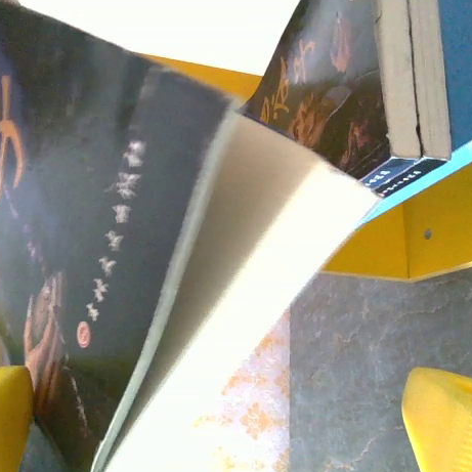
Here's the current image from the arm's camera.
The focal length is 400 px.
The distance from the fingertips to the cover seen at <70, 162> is 6 centimeters.
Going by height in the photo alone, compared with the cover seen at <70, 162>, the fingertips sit lower.
